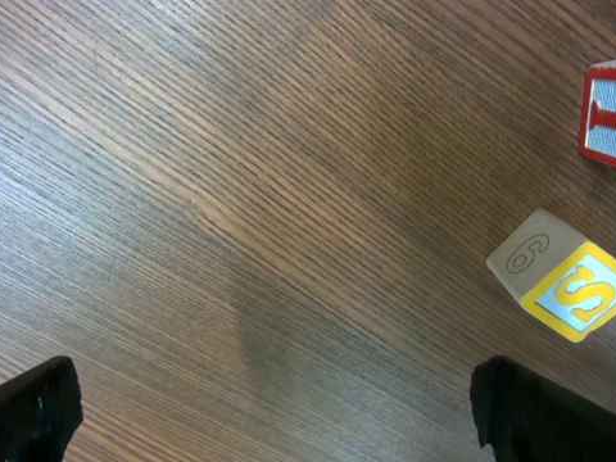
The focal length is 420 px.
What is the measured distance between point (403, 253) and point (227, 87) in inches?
3.68

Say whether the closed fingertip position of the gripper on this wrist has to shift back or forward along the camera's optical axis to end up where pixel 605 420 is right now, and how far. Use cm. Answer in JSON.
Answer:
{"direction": "back", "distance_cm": 2.8}

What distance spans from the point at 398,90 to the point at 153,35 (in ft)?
0.29

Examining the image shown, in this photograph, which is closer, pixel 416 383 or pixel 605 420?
pixel 605 420

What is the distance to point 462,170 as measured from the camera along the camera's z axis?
0.518 ft

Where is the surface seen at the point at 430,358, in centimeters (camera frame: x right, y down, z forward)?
(5.5, 5.8, 19.2)

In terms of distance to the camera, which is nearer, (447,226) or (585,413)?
(585,413)

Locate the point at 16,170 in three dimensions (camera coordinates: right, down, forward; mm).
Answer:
(-117, -25, 160)

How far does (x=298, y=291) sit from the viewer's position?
0.18 m

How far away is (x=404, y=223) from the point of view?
0.546ft

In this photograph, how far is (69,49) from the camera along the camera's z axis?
14.2 cm

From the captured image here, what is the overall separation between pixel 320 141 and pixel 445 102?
0.05 metres

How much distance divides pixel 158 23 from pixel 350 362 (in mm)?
159

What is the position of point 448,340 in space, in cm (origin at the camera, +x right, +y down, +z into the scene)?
(6.2, 4.9, 18.8)

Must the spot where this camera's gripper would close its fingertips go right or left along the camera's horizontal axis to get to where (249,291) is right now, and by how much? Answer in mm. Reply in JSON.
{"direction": "left", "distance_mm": 19}

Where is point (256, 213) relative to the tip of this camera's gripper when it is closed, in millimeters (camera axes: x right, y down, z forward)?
(-14, -41, 71)

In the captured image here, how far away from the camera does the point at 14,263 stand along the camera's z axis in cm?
17.6

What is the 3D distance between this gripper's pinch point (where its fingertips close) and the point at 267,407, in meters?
0.12

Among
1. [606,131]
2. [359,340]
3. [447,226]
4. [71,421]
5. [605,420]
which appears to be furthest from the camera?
[359,340]

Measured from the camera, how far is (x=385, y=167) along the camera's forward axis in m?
0.16

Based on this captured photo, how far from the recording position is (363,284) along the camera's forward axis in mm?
177

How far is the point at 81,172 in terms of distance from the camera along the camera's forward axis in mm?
159

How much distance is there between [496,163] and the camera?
0.16 m

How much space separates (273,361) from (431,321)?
74 mm

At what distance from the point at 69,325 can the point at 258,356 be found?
0.09m

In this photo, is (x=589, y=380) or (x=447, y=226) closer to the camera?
(x=447, y=226)

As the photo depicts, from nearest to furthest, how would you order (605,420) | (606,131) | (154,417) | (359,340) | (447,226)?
(605,420), (606,131), (447,226), (359,340), (154,417)
